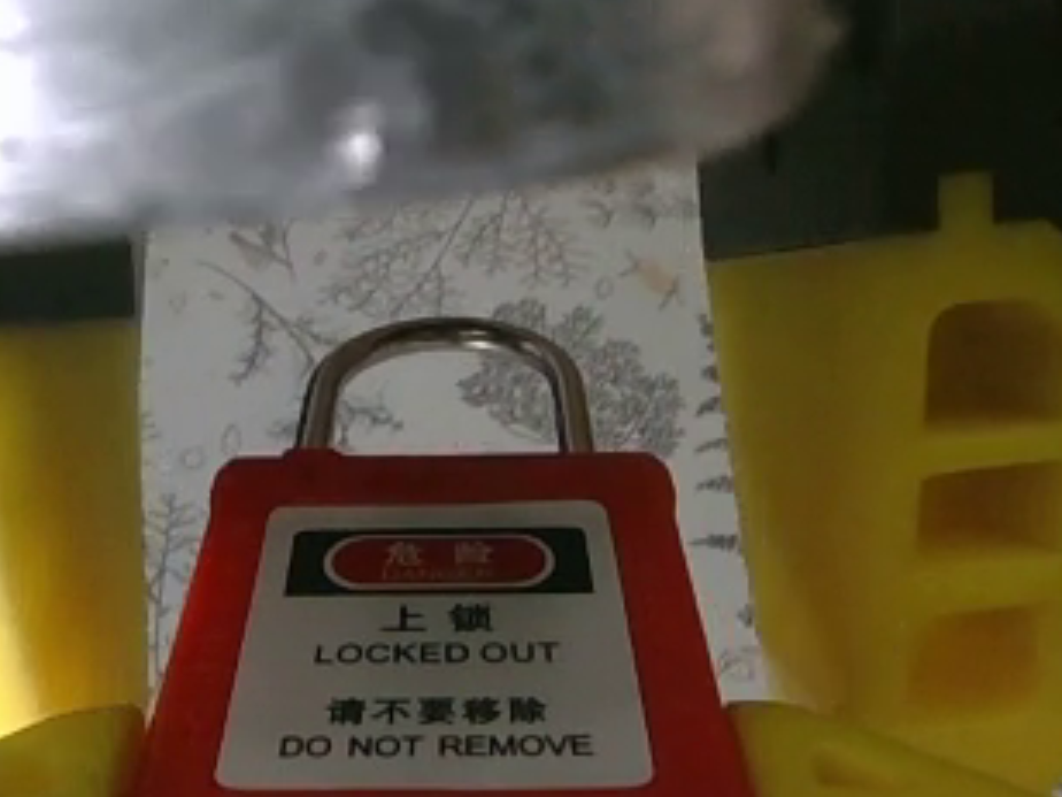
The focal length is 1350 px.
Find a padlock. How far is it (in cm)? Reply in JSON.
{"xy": [446, 774], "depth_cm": 8.1}
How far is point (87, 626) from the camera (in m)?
0.113
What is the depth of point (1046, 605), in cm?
9.7
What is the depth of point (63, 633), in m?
0.107
